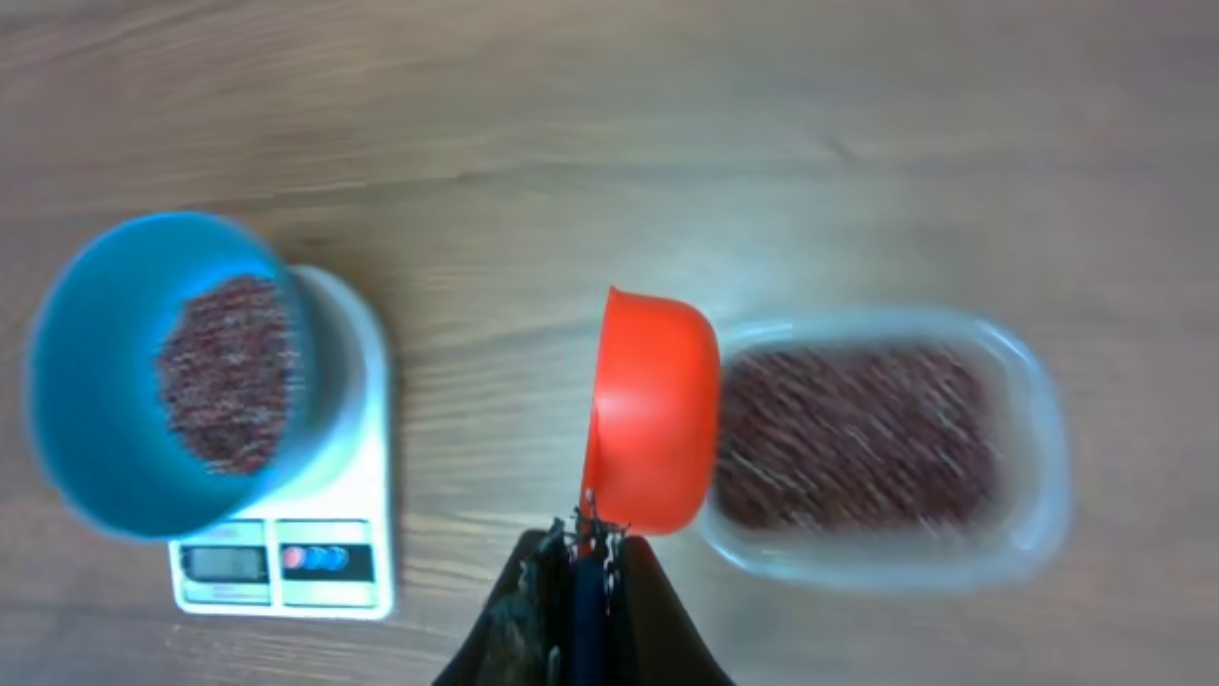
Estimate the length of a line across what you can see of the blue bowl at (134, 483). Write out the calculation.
Physical size ≈ 16.7 cm
Edges: (171, 214), (171, 536)
Size in pixels = 536 - 214 = 322 px
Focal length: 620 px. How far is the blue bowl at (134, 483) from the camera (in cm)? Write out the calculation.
Distance from the camera = focal length × physical size / size in pixels = 620 × 16.7 / 322 = 32.2 cm
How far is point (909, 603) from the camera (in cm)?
32.7
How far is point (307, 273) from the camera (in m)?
0.39
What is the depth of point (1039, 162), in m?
0.33
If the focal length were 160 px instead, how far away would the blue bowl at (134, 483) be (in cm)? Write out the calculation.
Distance from the camera = focal length × physical size / size in pixels = 160 × 16.7 / 322 = 8.3 cm
